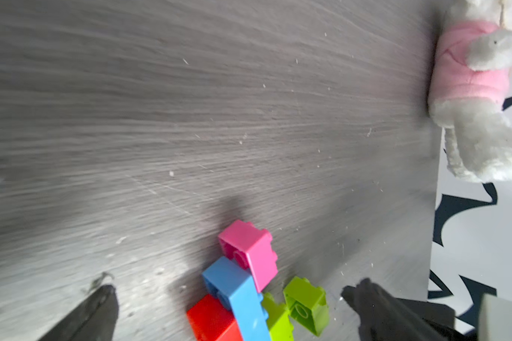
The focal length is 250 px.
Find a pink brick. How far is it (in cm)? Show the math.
Position in the image: (246, 246)
Opposite edges: (238, 264), (271, 234)
Span in pixels = sqrt((271 - 238)^2 + (264 - 234)^2) = 45 px
Physical span: about 2.8 cm
Depth = focal length * physical span / span in pixels = 250 * 2.8 / 45 = 15.6 cm
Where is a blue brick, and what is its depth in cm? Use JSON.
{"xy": [228, 282], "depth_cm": 15.5}
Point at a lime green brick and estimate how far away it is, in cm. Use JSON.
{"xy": [306, 300], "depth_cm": 20.7}
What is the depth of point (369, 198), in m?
0.323
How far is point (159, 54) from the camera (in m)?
0.140
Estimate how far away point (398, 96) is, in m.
0.358
